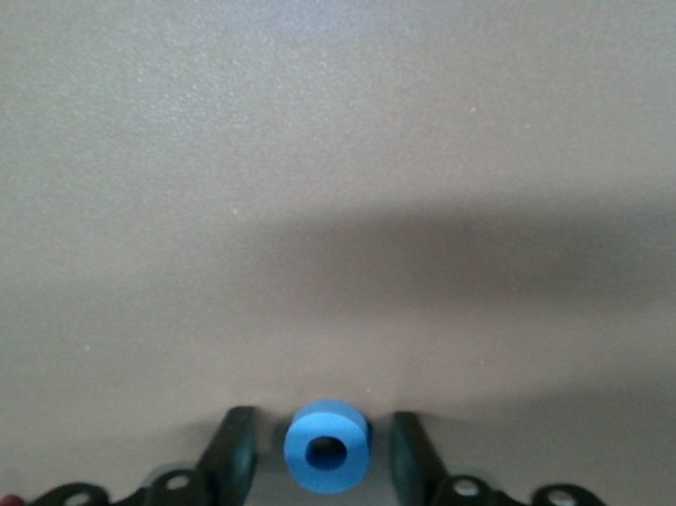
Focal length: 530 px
**From this vantage point, how far off is the spot at <482, 317>?**
14.6 centimetres

**Roughly how far is the spot at <11, 326> from the spot at <243, 177> in the actual scene?**
8.4 centimetres

**Does the spot at <488, 473> sit beyond the 8 centimetres mark from the camera? Reply YES or NO.**
YES

**distance camera the spot at <410, 222>**
14.4 centimetres

**the depth at the spot at <243, 177>?**
14.7 centimetres

